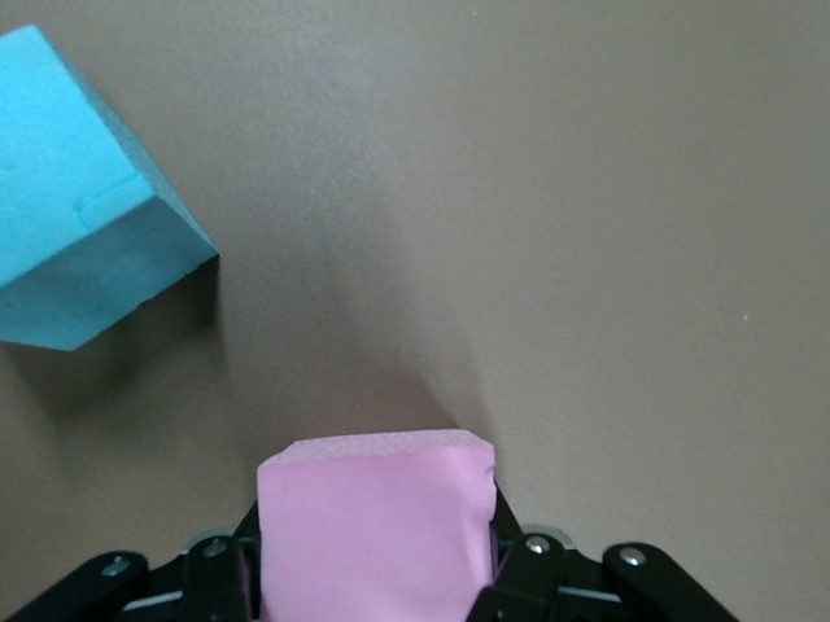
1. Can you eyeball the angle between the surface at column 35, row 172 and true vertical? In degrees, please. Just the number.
89
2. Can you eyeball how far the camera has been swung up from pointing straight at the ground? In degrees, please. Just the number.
11
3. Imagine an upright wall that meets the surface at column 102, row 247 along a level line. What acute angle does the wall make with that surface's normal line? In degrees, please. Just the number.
89
